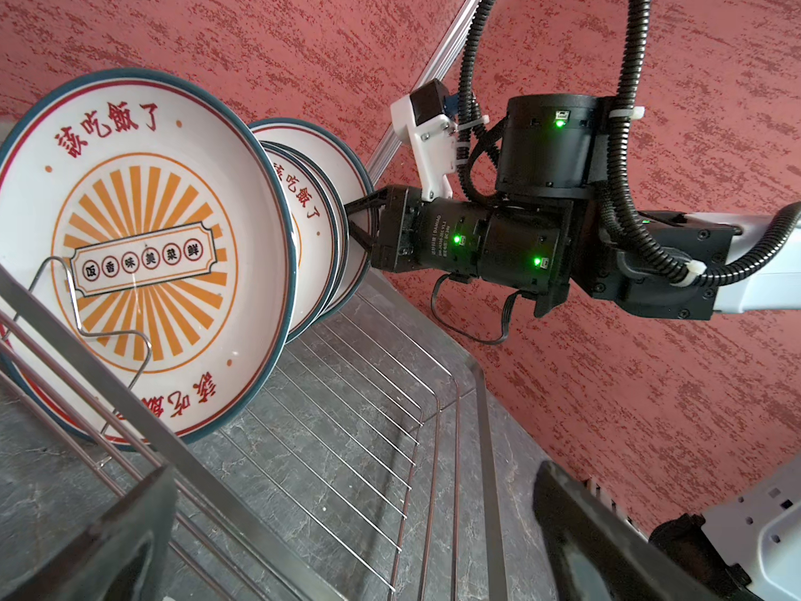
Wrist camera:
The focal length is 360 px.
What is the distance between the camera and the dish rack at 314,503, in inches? 11 inches
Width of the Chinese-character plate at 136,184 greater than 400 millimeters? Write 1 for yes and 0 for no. 0
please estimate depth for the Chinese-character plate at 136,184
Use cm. 22 centimeters
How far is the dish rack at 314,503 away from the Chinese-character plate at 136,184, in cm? 26 centimeters
